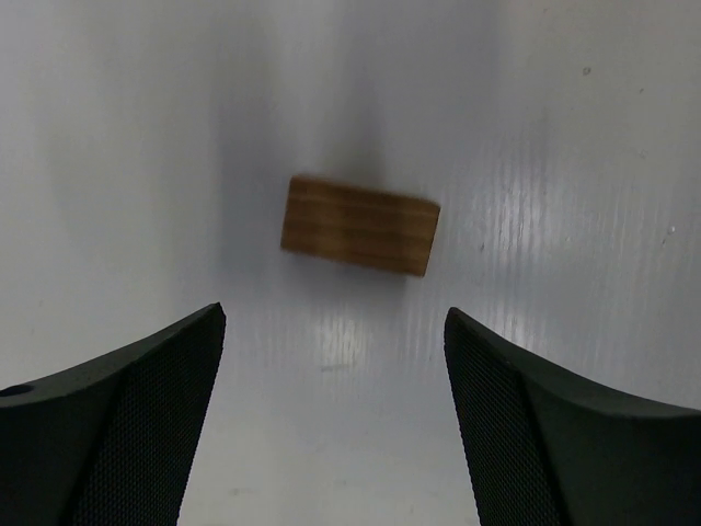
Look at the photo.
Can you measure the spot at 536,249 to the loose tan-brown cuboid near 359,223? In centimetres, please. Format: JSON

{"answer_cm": 7.7}

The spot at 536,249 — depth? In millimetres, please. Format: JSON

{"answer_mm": 181}

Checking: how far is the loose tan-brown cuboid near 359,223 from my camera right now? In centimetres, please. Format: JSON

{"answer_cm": 16.8}

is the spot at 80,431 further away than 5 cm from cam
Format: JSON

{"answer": true}

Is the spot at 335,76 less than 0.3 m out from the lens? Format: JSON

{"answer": true}

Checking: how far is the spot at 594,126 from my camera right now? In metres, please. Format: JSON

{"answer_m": 0.167}

